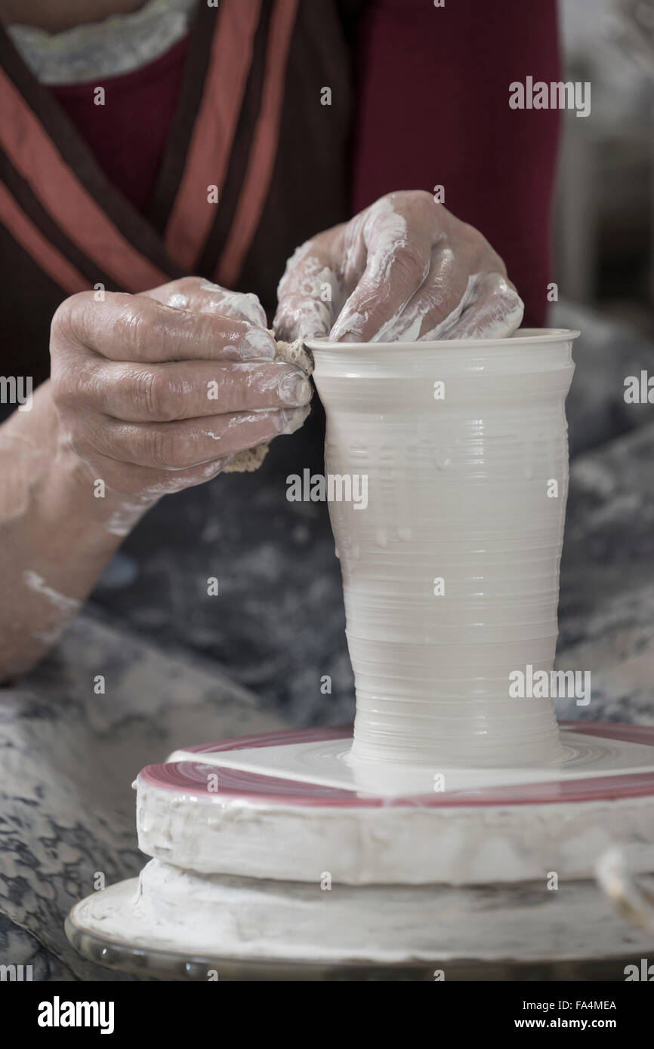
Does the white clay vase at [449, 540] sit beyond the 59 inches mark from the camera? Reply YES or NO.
NO
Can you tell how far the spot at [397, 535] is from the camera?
~76.1 centimetres
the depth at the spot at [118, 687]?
~108.8 centimetres
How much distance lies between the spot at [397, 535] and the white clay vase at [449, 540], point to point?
~2.2 centimetres
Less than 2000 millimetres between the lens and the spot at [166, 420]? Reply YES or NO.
YES
